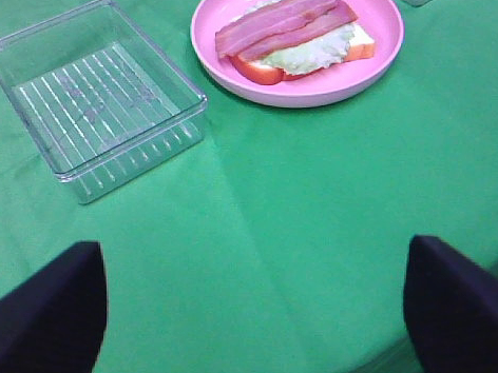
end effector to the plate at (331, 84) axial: 0.382 m
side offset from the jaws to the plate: right 0.081 m
